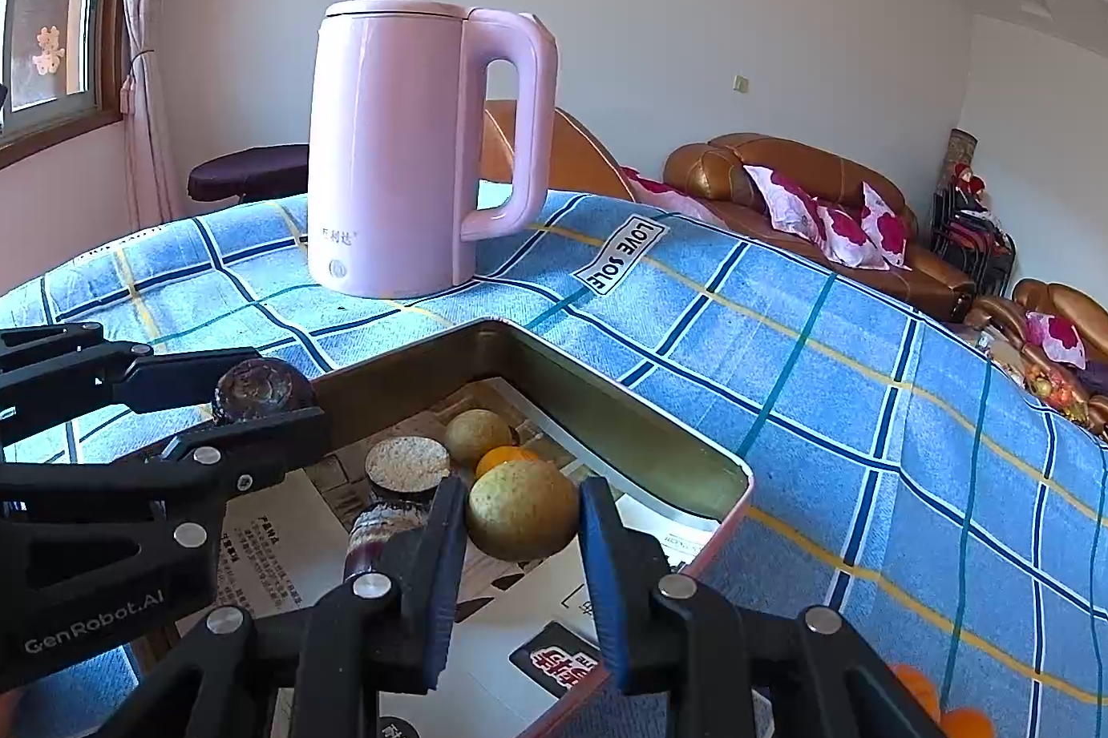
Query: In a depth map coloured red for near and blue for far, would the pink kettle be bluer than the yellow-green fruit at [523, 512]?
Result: yes
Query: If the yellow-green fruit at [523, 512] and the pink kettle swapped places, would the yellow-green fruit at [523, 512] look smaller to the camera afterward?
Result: yes
